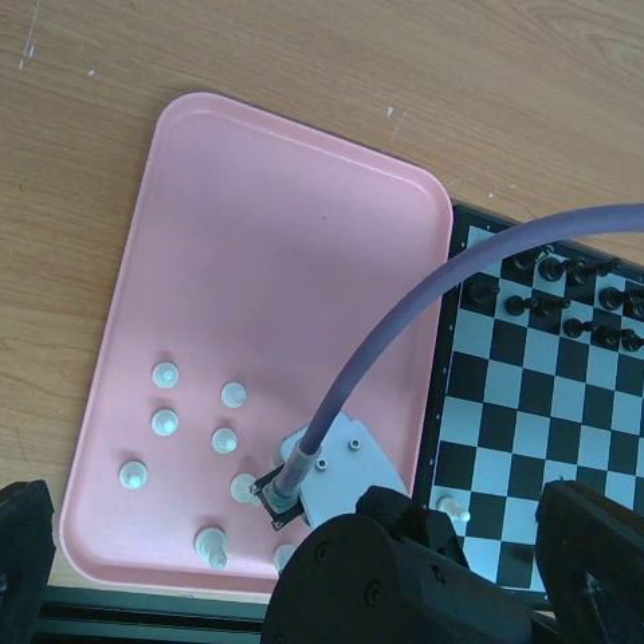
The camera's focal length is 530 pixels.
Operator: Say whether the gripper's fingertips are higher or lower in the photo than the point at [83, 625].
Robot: higher
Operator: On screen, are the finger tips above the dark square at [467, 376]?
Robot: no
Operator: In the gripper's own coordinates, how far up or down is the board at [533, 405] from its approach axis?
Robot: down 15.1 centimeters
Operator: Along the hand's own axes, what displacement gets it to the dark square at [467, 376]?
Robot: right 12.5 centimeters; down 12.3 centimeters; forward 25.8 centimeters
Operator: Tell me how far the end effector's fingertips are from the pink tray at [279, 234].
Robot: 27.7 centimeters
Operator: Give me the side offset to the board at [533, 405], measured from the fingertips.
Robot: right 18.1 centimeters
